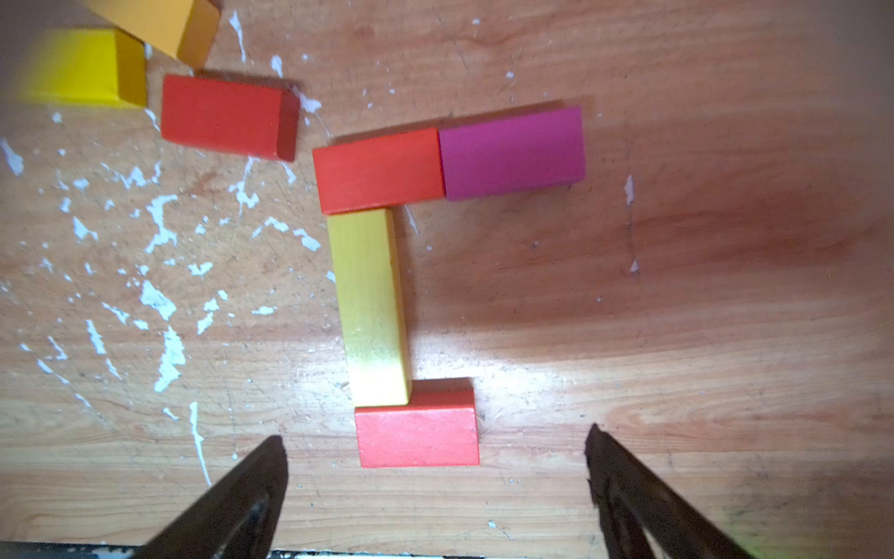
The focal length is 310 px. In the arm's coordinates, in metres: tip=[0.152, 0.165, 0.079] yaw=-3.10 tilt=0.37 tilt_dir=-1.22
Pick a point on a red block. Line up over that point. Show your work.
Red block: at (418, 431)
Going straight down, the gripper lands at: (455, 362)
Gap right in the image ≈ -0.017 m
Gap up in the image ≈ -0.026 m
Image right, in the arm's axes = (cos(yaw), sin(yaw)) = (cos(-3.10), sin(-3.10)) = (-0.999, -0.042)
Image up, in the arm's axes = (-sin(yaw), cos(yaw)) = (0.042, -0.999)
Move = gap right × image right + gap up × image up = -0.017 × (-0.999, -0.042) + (-0.026) × (0.042, -0.999) = (0.016, 0.027) m
Target = tip + move = (0.152, 0.165) + (0.016, 0.027) = (0.168, 0.192) m
Distance to move = √(0.016² + 0.027²) = 0.031 m
Lined up before the move (within 0.02 m)? 0.031 ≥ 0.02, so no
